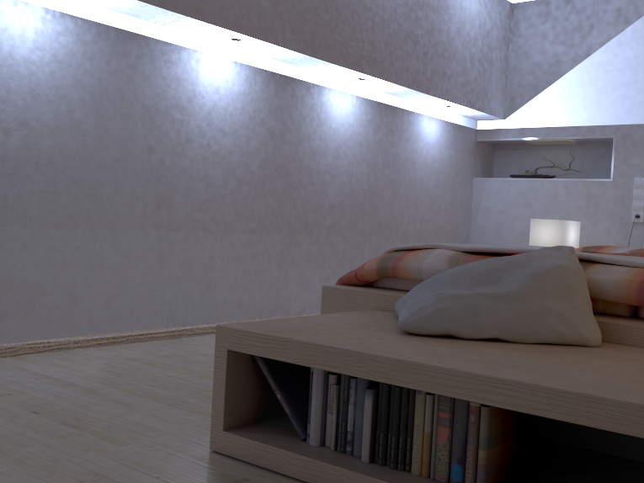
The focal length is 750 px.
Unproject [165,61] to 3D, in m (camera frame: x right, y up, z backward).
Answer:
(-0.68, 0.79, -3.30)

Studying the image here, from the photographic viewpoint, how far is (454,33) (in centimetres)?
470

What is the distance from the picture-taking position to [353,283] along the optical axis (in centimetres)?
247

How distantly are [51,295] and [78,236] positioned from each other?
256 millimetres

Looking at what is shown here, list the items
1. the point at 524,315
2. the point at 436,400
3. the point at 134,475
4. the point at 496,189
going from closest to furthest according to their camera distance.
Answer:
1. the point at 436,400
2. the point at 134,475
3. the point at 524,315
4. the point at 496,189

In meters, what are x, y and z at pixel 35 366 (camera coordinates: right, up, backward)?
(-1.00, -0.44, -2.68)

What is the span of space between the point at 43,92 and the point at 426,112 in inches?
106

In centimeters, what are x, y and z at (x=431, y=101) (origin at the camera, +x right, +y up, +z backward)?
(70, 90, -474)

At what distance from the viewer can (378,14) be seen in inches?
161

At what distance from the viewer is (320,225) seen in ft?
13.6

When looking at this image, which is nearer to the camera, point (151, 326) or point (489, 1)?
point (151, 326)

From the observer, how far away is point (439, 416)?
4.87ft

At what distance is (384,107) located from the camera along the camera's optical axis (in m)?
4.56

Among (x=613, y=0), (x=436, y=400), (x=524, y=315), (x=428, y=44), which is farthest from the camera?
(x=613, y=0)

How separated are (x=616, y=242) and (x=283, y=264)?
2285mm

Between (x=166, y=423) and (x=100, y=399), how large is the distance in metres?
0.33

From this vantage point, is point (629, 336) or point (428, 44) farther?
point (428, 44)

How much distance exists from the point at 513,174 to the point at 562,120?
1.73ft

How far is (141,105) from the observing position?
3222mm

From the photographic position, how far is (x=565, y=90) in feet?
16.5

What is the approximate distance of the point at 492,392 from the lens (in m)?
1.33

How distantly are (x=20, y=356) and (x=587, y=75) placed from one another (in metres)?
3.89

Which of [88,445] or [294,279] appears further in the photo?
[294,279]
